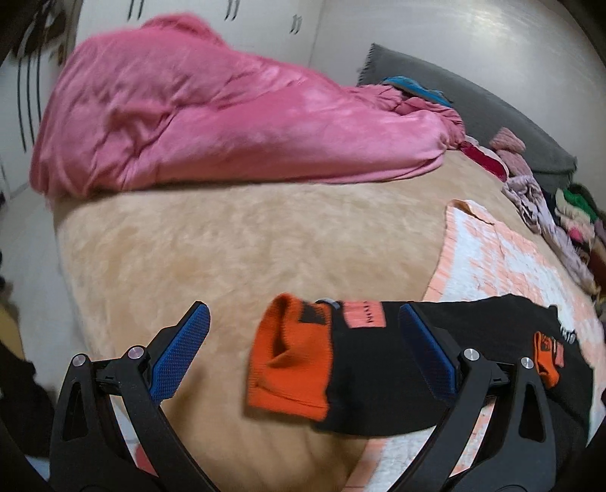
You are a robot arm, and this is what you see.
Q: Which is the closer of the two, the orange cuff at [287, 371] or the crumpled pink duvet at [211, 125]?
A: the orange cuff
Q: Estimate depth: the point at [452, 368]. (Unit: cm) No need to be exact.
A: 6 centimetres
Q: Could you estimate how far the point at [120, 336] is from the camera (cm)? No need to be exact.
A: 13 centimetres
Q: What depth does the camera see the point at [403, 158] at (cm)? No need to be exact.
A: 48 centimetres
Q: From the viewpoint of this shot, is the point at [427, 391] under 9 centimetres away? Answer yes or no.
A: no
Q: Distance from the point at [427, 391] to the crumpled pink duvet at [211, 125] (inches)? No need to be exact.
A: 15 inches
